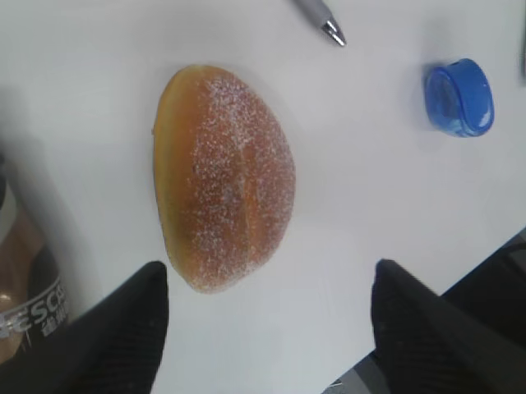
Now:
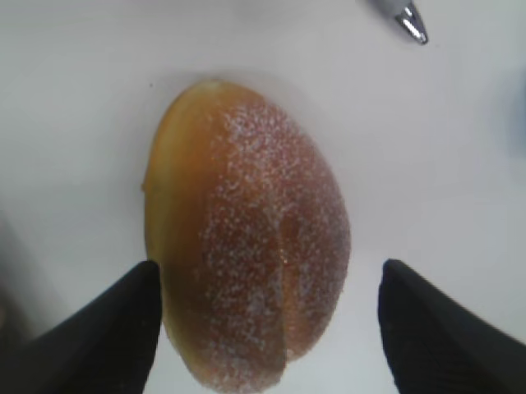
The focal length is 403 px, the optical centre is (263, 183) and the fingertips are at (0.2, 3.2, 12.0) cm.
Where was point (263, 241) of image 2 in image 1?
[231, 155]
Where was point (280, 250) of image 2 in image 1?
[243, 165]
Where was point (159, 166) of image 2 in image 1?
[164, 114]
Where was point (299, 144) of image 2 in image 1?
[256, 102]
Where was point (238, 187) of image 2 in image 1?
[215, 122]
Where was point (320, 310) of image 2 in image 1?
[272, 215]
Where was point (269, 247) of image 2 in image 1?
[234, 159]
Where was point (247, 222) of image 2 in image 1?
[221, 143]
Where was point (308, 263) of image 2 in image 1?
[262, 177]
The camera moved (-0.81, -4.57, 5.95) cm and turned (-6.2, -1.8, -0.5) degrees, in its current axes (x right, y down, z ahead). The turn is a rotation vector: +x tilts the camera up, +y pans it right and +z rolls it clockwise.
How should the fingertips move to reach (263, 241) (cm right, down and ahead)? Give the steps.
Match in image 1: (231, 155)
Lens distortion: small
With the camera's turn undone = (231, 155) rotated by (6.2, 1.8, 0.5) degrees = (244, 111)
Disparity in y = 111 - 241 = -130 px
Pixels from centre = 111 - 183 = -72 px
Depth = (focal length × move down - pixels from centre × move ahead) / disparity = (403 × (-4.57) - (-72) × 5.95) / (-130) = (-1841.71 - (-428.4)) / (-130) = -1413.31 / (-130) = 10.9 cm
Right of the camera = (x - centre x) × depth / focal length = (263 - 263) × 10.9 / 403 = 0.0 cm
Down from the camera = (y - centre y) × depth / focal length = (241 - 183) × 10.9 / 403 = 1.6 cm
From the fingertips = (right, down, depth) - fingertips = (0.0, 1.6, 10.9) - (0.2, 3.2, 12.0) = (-0.2, -1.6, -1.1) cm
If I closed now, would that point be between the fingertips? no
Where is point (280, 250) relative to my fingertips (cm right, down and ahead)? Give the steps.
Match in image 1: (243, 165)
Lens distortion: small
With the camera's turn undone = (243, 165) rotated by (6.2, 1.8, 0.5) degrees = (256, 121)
Disparity in y = 121 - 250 = -129 px
Pixels from centre = 121 - 183 = -62 px
Depth = (focal length × move down - pixels from centre × move ahead) / disparity = (403 × (-4.57) - (-62) × 5.95) / (-129) = (-1841.71 - (-368.9)) / (-129) = -1472.81 / (-129) = 11.4 cm
Right of the camera = (x - centre x) × depth / focal length = (280 - 263) × 11.4 / 403 = 0.5 cm
Down from the camera = (y - centre y) × depth / focal length = (250 - 183) × 11.4 / 403 = 1.9 cm
From the fingertips = (right, down, depth) - fingertips = (0.5, 1.9, 11.4) - (0.2, 3.2, 12.0) = (0.3, -1.3, -0.6) cm
If I closed now, would that point be between the fingertips? maybe
